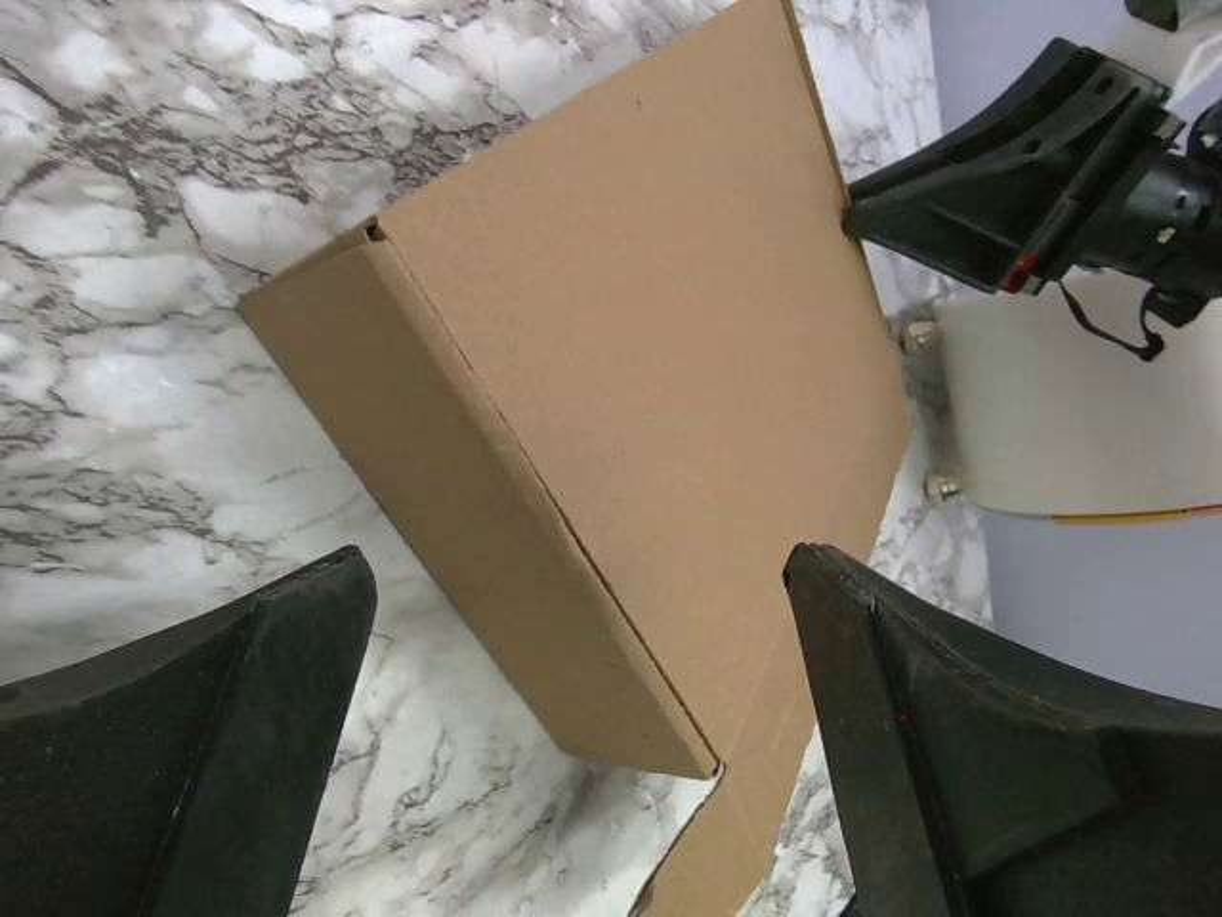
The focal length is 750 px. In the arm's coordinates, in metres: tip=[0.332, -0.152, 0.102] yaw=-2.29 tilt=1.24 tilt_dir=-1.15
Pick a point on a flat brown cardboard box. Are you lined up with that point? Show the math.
Flat brown cardboard box: at (629, 342)
Where the gripper would land if lowered vertically: (335, 570)
Error right in the picture: about 0.048 m
Error up in the picture: about 0.063 m
Picture right, in the arm's axes = (cos(yaw), sin(yaw)) = (cos(-2.29), sin(-2.29)) = (-0.659, -0.752)
Picture up, in the arm's axes = (-sin(yaw), cos(yaw)) = (0.752, -0.659)
Move = error right * picture right + error up * picture up = 0.048 * (-0.659, -0.752) + 0.063 * (0.752, -0.659) = (0.016, -0.078) m
Target = tip + move = (0.332, -0.152) + (0.016, -0.078) = (0.348, -0.230) m
Length of the move = sqrt(0.016^2 + (-0.078)^2) = 0.080 m
Lined up (within 0.02 m)? 0.080 >= 0.02, so no
